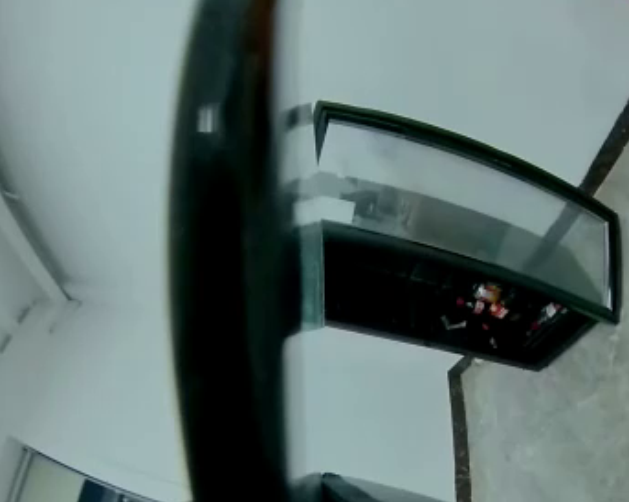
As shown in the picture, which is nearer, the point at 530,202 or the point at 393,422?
the point at 530,202

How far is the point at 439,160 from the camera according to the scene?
0.753m

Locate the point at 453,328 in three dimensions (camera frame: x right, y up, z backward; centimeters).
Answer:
(50.3, -25.9, -90.1)

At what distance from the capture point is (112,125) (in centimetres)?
96.6

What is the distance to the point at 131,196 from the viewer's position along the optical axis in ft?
3.832

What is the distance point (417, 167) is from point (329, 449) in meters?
1.206

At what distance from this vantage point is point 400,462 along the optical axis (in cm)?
101.4

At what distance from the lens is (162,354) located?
1.410 m

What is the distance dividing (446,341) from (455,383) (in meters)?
0.742

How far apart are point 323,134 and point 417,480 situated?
144.3cm

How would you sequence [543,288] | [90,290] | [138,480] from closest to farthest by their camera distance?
[543,288] < [138,480] < [90,290]

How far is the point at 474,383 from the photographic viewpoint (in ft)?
4.035

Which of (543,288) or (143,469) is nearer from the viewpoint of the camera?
(543,288)

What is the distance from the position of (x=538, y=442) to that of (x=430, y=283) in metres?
0.770

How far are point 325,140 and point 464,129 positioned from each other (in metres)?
0.380

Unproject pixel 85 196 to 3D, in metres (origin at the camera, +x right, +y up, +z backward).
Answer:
(-1.121, 0.333, -1.199)

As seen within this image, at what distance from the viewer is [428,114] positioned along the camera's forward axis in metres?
0.723

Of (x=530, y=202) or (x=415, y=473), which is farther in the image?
(x=415, y=473)

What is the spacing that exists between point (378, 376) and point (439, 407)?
1.244 ft

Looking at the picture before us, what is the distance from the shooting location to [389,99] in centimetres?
73.0

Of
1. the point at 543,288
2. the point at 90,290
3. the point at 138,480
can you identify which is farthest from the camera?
the point at 90,290

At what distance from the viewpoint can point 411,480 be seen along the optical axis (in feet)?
3.093

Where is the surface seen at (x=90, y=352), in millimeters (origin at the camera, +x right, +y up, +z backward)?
(-1414, -546, -1382)
